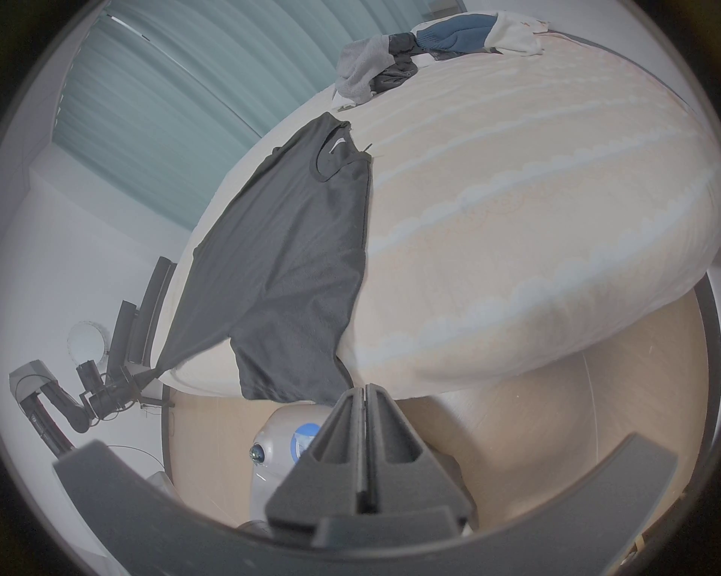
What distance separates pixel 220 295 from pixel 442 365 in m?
0.318

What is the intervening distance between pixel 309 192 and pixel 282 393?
23.1 centimetres

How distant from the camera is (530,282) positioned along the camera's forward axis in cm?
8.6

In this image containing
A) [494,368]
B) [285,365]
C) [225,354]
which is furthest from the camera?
[225,354]

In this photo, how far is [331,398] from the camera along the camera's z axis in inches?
4.98

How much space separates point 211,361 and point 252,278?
14.7cm

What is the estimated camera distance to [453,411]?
388mm

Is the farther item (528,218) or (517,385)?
(517,385)

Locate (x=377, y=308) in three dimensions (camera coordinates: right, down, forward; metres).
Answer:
(0.012, 0.013, 0.128)

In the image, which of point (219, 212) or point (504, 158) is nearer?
point (504, 158)

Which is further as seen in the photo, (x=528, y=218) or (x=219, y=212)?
(x=219, y=212)

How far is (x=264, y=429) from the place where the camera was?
34.5 centimetres

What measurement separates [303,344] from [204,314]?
0.897 ft

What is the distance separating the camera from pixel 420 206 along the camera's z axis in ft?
0.457

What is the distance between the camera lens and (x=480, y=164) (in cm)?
12.3

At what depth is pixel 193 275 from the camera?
439mm

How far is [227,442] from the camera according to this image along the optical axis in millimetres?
739

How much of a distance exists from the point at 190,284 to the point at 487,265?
2.093 ft

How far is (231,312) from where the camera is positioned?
224mm

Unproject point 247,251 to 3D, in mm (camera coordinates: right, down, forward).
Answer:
(-171, -57, 268)

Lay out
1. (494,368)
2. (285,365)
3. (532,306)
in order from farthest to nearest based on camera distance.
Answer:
(285,365), (494,368), (532,306)

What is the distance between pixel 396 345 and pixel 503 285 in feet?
0.236

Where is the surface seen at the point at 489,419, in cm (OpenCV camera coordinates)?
(29.8, 30.1, 33.9)
